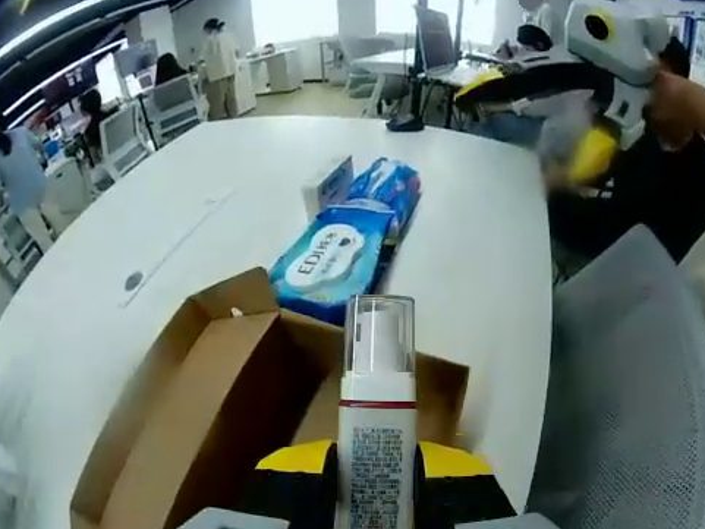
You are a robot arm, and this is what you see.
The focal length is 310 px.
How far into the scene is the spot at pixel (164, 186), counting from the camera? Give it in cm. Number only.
65.4
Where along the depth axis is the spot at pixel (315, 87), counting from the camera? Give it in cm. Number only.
395.8
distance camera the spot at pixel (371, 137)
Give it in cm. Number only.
70.3
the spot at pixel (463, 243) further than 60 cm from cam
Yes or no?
No.
